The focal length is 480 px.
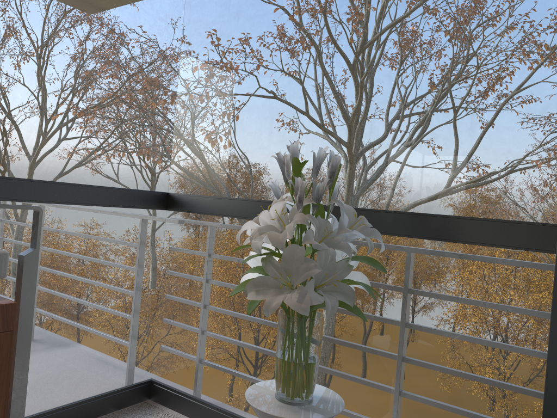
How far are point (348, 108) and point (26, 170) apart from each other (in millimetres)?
2804

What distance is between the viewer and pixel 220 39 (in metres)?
10.4

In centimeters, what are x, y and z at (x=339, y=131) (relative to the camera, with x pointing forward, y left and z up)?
(423, -53, 64)

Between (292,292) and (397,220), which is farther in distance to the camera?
(397,220)

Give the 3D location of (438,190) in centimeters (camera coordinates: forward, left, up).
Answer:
(357, -119, 10)

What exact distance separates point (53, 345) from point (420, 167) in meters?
13.3

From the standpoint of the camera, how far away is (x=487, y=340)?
184 inches

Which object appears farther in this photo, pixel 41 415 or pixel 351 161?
pixel 351 161

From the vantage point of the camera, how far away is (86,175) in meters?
4.58

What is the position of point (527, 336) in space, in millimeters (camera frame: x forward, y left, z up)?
(42988, -22227, -11798)

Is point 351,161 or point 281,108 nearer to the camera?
point 281,108

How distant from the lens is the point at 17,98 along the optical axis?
4.12 m

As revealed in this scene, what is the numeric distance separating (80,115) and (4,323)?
13019 millimetres

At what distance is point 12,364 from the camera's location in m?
1.64

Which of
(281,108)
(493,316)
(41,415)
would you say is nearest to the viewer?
(41,415)

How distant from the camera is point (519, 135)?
3.33m

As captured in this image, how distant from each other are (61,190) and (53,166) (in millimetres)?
2525

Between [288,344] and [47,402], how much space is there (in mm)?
5695

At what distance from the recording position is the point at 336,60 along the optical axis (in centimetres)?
433

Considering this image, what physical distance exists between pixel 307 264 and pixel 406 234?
0.61 meters

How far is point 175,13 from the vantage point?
5319 mm

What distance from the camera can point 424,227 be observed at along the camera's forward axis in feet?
5.68

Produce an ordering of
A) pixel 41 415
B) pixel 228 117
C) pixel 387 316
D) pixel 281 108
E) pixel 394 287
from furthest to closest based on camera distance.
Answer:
pixel 228 117, pixel 394 287, pixel 281 108, pixel 387 316, pixel 41 415
